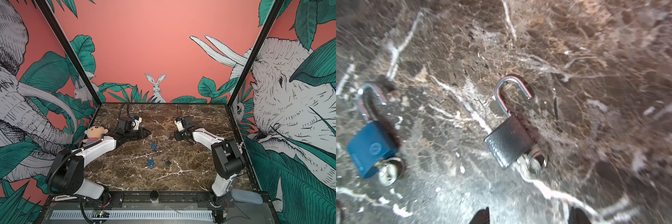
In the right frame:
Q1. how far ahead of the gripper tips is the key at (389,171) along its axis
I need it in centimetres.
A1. Approximately 7.6 cm.

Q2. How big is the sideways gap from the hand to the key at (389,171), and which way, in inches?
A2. About 4.9 in to the left, I think.

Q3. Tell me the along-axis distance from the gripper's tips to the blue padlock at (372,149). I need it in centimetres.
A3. 8.4 cm.

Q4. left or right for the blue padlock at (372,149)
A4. Looks like left.

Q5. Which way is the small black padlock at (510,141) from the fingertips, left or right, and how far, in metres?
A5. Roughly 0.011 m to the left.

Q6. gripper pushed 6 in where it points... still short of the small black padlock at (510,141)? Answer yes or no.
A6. no

